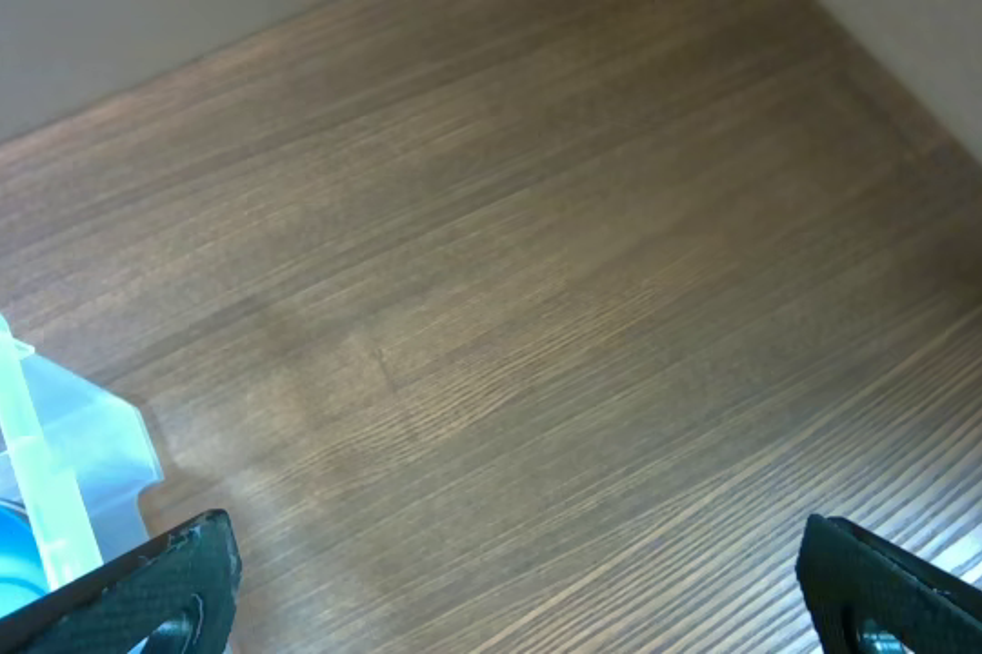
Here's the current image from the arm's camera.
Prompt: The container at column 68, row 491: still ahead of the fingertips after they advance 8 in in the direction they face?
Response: no

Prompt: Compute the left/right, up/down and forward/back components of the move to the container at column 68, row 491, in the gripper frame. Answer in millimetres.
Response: left: 207 mm, down: 104 mm, forward: 132 mm

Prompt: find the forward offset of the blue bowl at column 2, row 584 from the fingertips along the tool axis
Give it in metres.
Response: 0.150 m

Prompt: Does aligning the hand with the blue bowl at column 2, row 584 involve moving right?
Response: no

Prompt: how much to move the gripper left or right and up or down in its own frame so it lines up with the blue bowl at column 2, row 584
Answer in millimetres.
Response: left: 281 mm, down: 181 mm

